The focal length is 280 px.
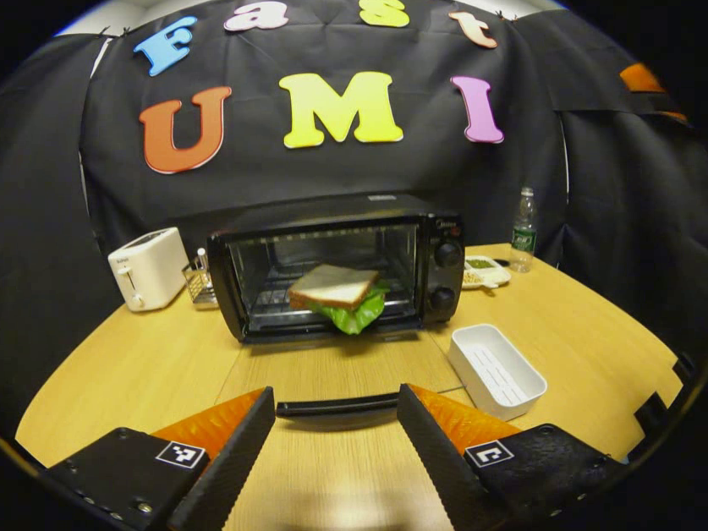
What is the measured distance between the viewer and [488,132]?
2.097 feet

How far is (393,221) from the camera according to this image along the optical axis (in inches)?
11.77

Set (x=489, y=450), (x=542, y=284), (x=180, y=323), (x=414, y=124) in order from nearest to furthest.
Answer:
(x=489, y=450)
(x=180, y=323)
(x=542, y=284)
(x=414, y=124)

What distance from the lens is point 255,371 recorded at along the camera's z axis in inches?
11.73

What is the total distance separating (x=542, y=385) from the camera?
0.195m

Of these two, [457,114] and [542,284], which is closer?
[542,284]

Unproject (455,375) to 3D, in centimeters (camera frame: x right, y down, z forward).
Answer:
(12.1, 14.4, 27.5)

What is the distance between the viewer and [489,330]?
29.8cm

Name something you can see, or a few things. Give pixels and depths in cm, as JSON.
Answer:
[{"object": "worktop", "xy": [140, 371], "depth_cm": 27.2}]

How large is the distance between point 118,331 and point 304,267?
41.3cm

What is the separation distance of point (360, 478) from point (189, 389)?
0.775 ft

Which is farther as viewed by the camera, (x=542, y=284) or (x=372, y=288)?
(x=542, y=284)

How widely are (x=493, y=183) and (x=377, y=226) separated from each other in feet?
2.026

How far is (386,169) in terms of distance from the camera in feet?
2.126

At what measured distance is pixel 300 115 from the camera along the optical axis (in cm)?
57.5

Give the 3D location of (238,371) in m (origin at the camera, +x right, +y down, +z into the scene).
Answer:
(-0.146, 0.153, 0.297)

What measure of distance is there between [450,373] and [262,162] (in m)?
0.627

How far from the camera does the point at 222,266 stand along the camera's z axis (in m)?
0.293
